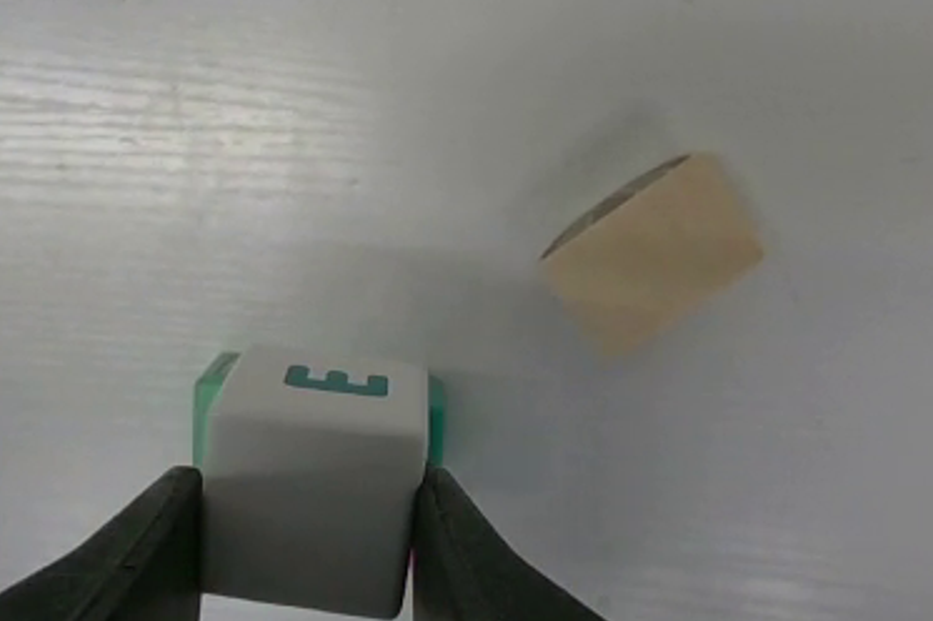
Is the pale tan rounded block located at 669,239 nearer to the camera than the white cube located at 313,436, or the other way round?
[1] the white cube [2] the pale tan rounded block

[1] the white cube

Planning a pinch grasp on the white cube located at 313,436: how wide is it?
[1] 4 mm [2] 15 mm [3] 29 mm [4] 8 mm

[3] 29 mm

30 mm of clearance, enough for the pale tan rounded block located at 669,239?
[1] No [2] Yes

[1] No

